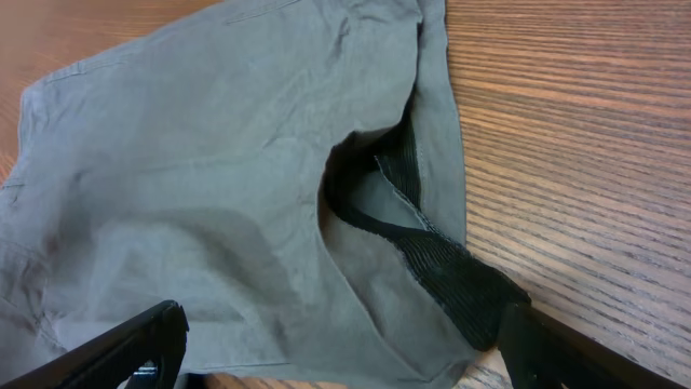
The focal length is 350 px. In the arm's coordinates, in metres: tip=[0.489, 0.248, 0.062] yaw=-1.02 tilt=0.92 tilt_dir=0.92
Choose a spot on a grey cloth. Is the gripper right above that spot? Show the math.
Grey cloth: at (164, 206)
Going straight down, the gripper lands at: (406, 329)
Error right in the image ~ -0.183 m
Error up in the image ~ 0.086 m
Image right, in the arm's axes = (cos(yaw), sin(yaw)) = (cos(-1.02), sin(-1.02)) = (0.523, -0.852)
Image up, in the arm's axes = (-sin(yaw), cos(yaw)) = (0.852, 0.523)
Move = error right * image right + error up * image up = -0.183 * (0.523, -0.852) + 0.086 * (0.852, 0.523) = (-0.022, 0.201) m
Goal = tip + move = (0.489, 0.248) + (-0.022, 0.201) = (0.467, 0.449) m
Length of the move = sqrt((-0.022)**2 + 0.201**2) = 0.202 m
Lined up (within 0.02 m)? 0.202 >= 0.02, so no
